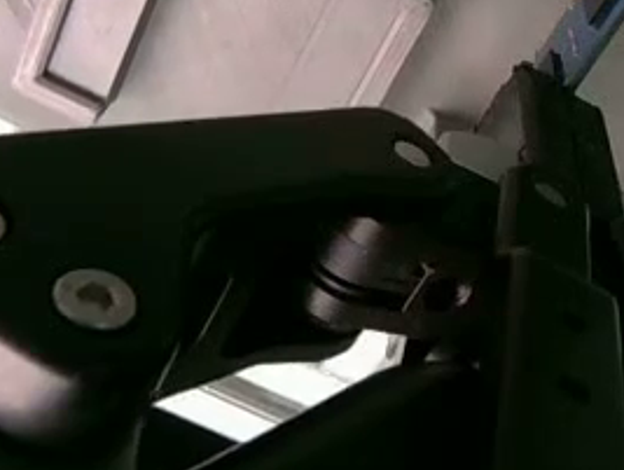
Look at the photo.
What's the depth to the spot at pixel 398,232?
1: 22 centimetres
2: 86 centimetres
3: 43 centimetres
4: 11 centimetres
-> 4: 11 centimetres
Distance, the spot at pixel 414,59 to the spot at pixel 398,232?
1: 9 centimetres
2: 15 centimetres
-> 1: 9 centimetres
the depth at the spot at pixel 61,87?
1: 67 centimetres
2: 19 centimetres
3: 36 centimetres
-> 2: 19 centimetres
